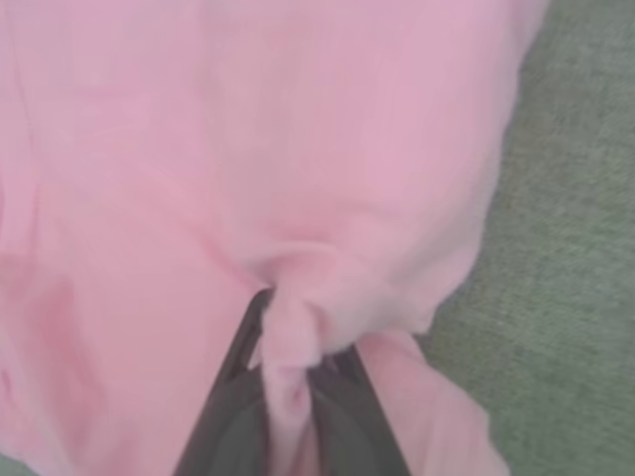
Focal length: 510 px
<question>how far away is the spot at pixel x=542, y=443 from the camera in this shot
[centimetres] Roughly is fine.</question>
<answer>13 cm</answer>
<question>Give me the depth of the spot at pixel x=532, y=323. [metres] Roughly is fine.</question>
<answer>0.13 m</answer>
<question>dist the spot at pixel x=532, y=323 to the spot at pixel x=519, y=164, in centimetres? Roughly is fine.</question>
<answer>4 cm</answer>
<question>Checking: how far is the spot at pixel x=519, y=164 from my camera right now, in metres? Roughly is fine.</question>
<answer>0.14 m</answer>
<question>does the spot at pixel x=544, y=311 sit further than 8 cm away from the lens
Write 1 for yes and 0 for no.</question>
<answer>1</answer>
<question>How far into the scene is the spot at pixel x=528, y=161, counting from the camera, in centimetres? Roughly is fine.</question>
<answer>14 cm</answer>
